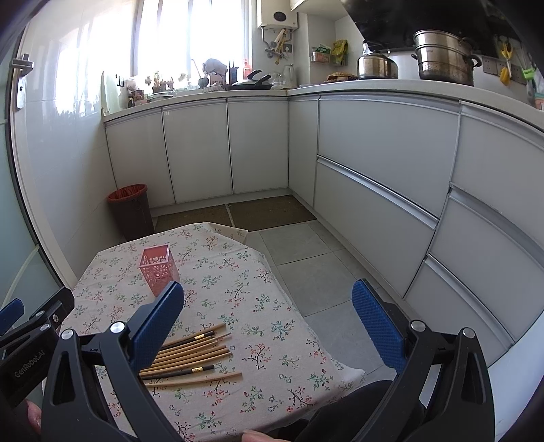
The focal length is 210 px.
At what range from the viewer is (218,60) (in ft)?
3.882

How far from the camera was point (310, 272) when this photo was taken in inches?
34.92

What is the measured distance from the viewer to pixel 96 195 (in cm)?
84.3

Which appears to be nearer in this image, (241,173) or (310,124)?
(310,124)

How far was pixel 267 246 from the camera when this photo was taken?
1052 millimetres

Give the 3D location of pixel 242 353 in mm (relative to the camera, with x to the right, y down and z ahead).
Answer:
(-49, 237, 333)

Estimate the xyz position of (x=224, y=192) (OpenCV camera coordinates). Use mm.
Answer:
(-299, -222, 1397)

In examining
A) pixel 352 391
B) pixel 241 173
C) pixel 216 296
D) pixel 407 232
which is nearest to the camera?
pixel 352 391

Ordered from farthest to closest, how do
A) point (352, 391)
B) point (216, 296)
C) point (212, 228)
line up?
point (212, 228) > point (216, 296) > point (352, 391)

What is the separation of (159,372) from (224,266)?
1.070 feet

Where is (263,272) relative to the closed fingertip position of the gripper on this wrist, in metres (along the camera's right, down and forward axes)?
(-0.015, 0.084, 0.392)

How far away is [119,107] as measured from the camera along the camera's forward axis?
1.039m

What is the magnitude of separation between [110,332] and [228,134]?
1308 millimetres

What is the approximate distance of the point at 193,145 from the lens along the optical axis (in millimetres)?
1168

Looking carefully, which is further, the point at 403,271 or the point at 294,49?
the point at 294,49

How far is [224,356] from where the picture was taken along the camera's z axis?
1.069 feet

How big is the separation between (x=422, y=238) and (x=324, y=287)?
1.428ft

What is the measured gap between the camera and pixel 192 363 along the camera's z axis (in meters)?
0.303

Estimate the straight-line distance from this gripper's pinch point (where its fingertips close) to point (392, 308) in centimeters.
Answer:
7.5

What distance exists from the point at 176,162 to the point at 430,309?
1457 millimetres

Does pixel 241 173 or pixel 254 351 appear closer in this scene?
pixel 254 351

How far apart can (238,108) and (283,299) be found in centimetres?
113.7

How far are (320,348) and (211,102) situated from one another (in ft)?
4.219

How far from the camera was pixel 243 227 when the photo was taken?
3.979ft

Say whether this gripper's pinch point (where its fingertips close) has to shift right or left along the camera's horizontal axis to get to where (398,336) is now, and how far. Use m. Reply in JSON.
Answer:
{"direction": "right", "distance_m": 0.049}

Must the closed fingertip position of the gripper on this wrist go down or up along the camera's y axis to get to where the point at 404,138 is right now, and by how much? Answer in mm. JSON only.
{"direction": "up", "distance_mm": 296}

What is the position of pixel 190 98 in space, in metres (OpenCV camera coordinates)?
(-0.461, -0.750, 1.015)
